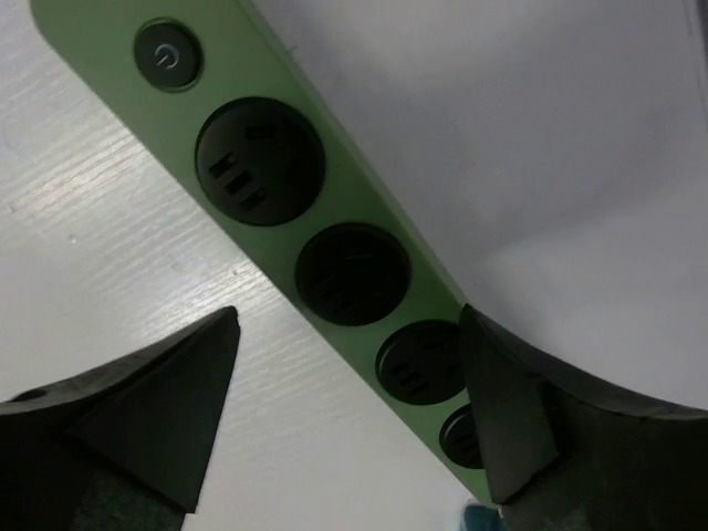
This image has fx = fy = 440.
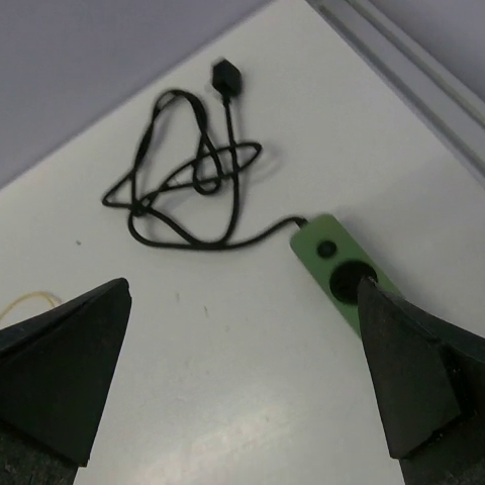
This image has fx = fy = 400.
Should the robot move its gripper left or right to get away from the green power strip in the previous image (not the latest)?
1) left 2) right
2
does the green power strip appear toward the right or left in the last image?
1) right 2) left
1
